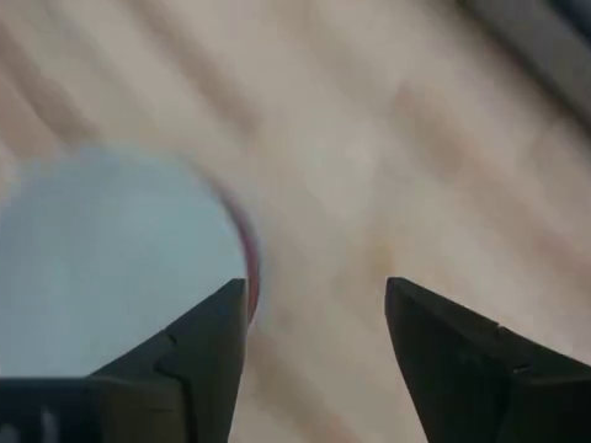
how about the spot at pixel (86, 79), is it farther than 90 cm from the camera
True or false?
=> False.
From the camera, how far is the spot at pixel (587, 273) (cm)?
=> About 33.8 cm.
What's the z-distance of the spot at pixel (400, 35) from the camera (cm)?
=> It's roughly 34.8 cm from the lens.
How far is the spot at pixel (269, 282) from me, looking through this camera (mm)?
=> 348 mm, roughly.
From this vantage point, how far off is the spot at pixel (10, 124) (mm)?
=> The depth is 361 mm.
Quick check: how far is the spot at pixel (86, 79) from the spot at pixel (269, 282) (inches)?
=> Straight line: 9.9 in.
